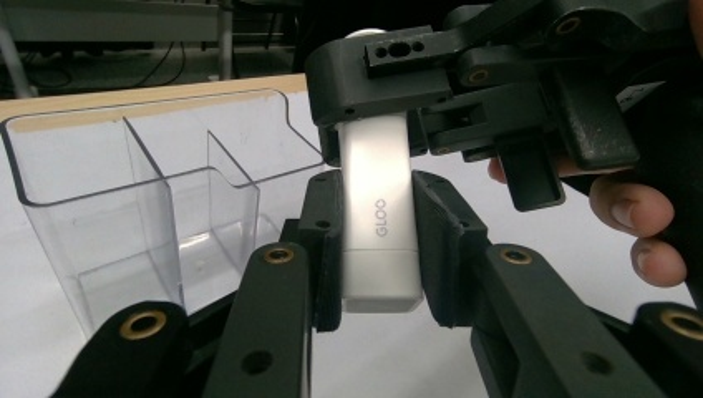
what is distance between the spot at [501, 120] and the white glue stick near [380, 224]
7.7 centimeters
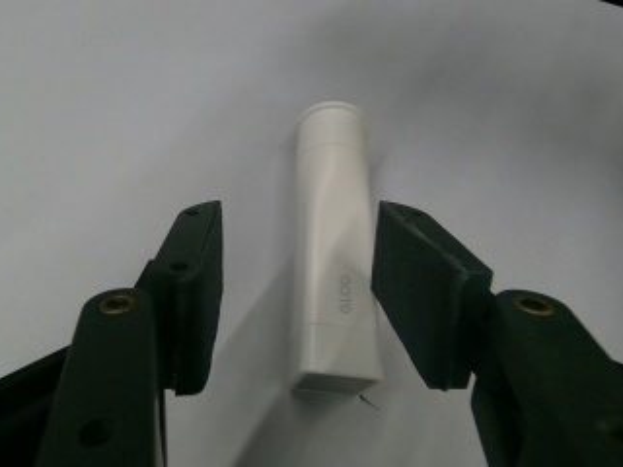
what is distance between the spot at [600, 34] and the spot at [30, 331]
32.2 centimeters
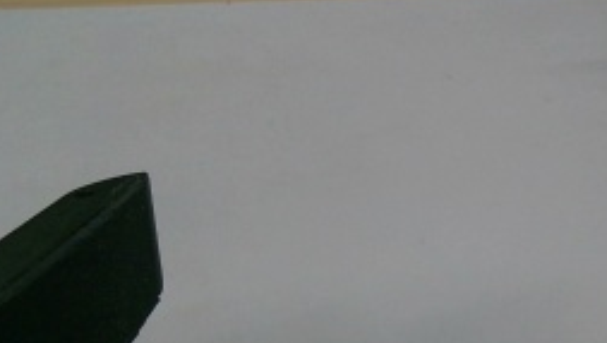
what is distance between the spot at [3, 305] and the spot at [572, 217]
24.8 centimeters
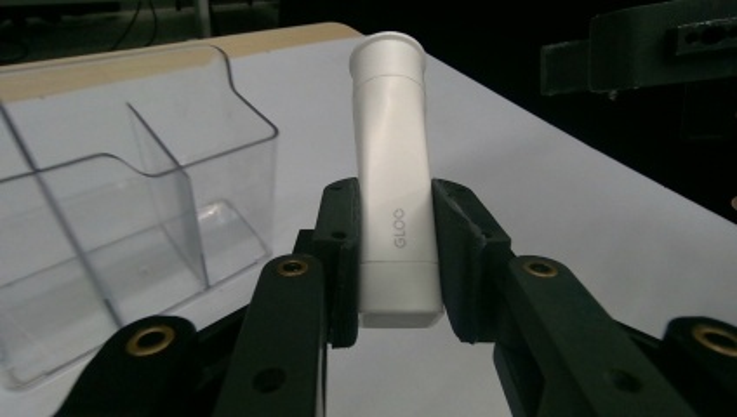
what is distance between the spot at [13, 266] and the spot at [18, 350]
4.6 centimeters
